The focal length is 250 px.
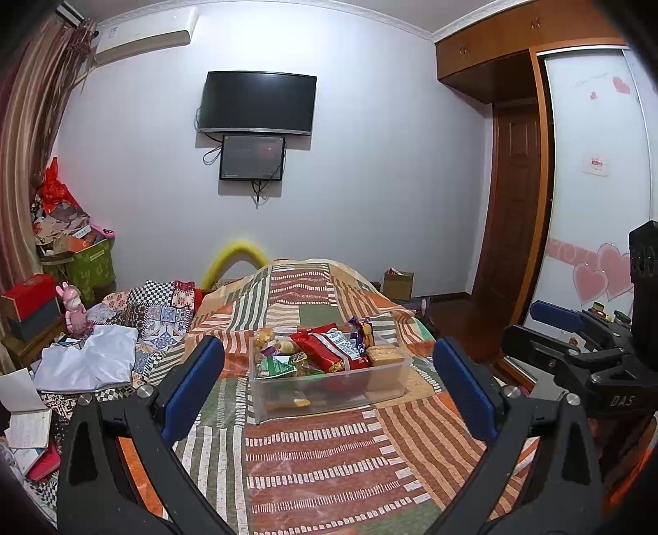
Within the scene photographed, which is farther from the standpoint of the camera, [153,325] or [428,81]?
[428,81]

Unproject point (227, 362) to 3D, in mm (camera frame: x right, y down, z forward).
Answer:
(-209, 196, 458)

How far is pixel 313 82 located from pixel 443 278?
1.97 metres

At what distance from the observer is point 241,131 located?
132.9cm

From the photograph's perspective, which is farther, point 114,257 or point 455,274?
point 455,274

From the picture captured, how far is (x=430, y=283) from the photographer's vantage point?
7.133 ft

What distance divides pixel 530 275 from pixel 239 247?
1.77m

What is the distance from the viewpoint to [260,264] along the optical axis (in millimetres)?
1653

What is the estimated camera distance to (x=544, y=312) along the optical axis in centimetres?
16.7

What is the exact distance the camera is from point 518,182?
162.8 cm

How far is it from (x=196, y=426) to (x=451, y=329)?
1942mm

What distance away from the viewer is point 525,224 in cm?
159.2

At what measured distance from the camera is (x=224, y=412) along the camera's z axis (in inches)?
12.29

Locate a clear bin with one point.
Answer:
(383, 385)

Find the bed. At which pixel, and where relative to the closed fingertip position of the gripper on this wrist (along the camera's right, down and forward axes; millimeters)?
[329,461], offset (0, 213, 120)

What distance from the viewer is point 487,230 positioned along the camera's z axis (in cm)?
205.0

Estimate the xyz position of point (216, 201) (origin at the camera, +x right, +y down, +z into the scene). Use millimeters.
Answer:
(-727, -411, 1473)

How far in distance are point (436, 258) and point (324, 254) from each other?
1039 mm

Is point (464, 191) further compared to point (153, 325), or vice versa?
point (464, 191)
